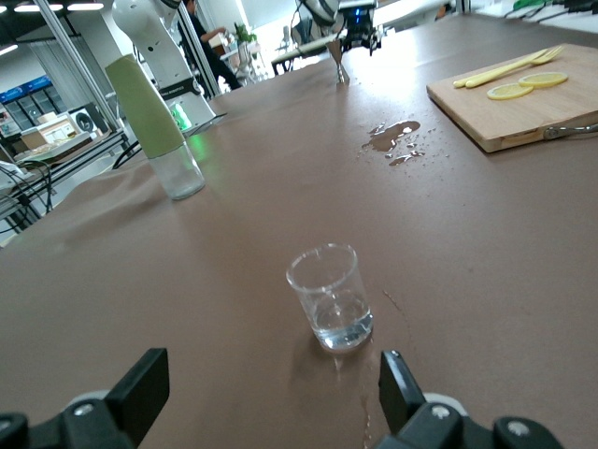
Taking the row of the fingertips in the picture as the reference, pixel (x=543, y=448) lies below it.
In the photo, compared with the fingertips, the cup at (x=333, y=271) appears higher.
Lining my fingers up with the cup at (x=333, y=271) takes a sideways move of 4 cm right.
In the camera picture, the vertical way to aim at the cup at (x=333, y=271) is up.
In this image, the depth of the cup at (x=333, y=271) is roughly 27 cm.
